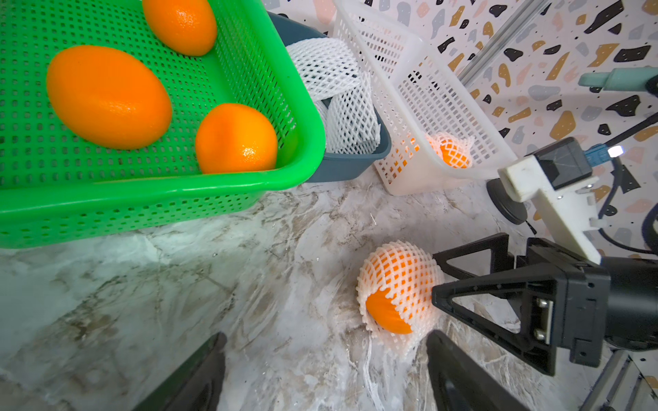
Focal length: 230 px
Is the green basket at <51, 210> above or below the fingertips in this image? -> above
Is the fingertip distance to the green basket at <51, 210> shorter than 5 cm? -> no
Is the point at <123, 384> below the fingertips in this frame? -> yes
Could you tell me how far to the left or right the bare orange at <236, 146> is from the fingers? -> left 7.1 cm
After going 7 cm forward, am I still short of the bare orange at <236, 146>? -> yes
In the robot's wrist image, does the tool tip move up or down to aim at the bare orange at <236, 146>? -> up
